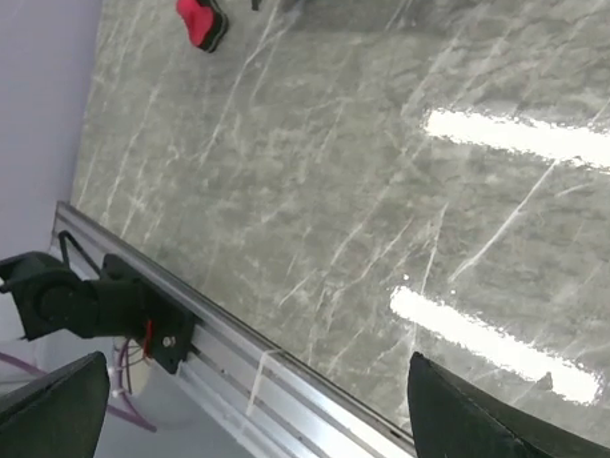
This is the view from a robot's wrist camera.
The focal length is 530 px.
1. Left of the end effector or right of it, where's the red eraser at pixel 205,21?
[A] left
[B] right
A
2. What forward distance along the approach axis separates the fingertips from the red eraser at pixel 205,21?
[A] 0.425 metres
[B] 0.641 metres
A
